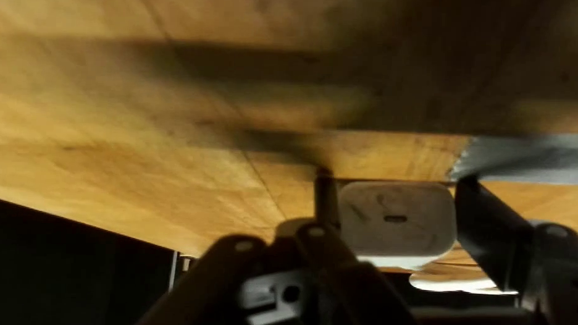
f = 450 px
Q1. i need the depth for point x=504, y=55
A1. 3 inches.

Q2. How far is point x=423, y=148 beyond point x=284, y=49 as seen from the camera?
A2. 2 inches.

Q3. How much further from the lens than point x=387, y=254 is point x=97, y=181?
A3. 2 inches.

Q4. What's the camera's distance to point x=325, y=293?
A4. 4 inches.

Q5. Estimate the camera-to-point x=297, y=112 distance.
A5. 4 inches.

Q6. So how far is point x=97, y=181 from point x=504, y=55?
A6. 7 inches.

